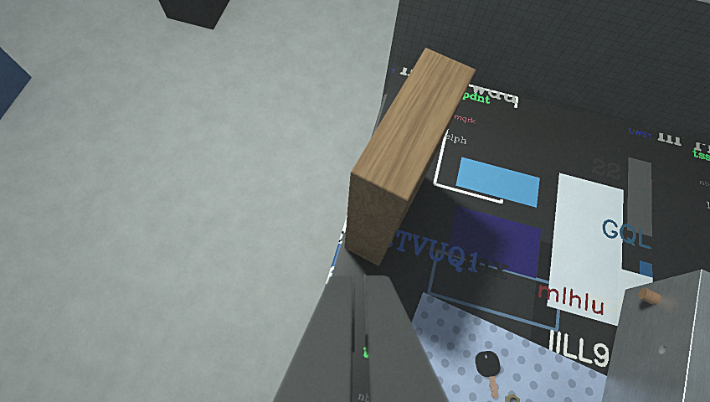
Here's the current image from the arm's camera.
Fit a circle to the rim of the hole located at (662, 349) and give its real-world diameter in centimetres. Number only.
1

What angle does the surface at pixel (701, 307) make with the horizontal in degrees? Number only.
1

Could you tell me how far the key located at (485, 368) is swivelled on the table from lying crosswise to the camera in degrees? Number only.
83

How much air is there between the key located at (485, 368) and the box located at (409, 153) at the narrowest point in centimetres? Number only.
14

